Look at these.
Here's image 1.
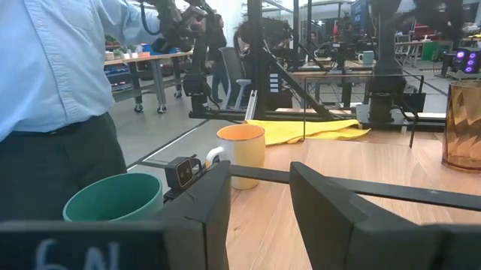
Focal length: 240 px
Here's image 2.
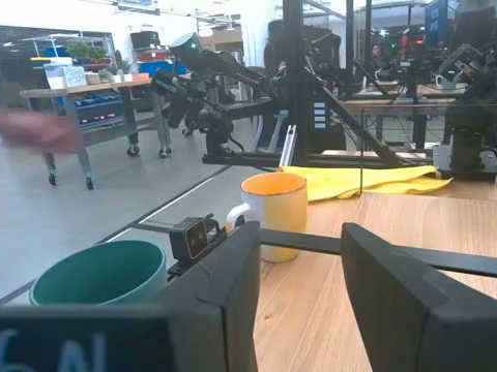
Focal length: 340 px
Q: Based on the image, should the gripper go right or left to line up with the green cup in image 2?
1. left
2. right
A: 1
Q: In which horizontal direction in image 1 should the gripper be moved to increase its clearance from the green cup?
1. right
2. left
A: 1
